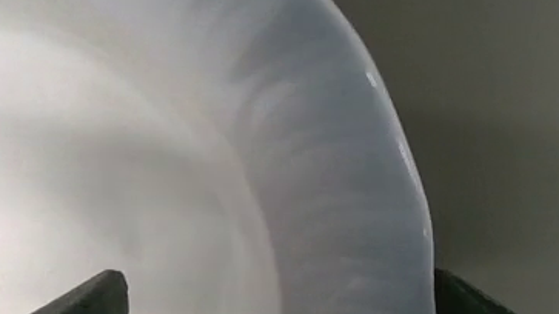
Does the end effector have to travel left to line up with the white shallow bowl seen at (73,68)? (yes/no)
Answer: Yes
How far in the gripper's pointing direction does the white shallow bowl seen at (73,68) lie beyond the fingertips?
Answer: Approx. 3.1 centimeters
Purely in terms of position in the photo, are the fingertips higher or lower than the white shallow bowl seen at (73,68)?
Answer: Lower
